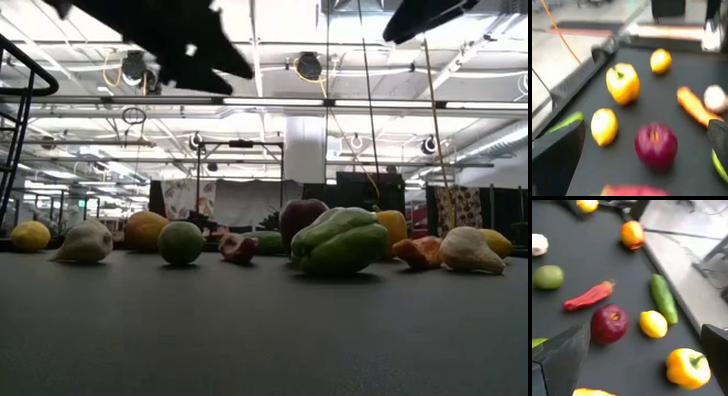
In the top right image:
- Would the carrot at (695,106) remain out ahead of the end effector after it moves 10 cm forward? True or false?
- true
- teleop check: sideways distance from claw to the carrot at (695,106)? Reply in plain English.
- The left/right displacement of the carrot at (695,106) relative to the tool tip is 12.2 cm right.
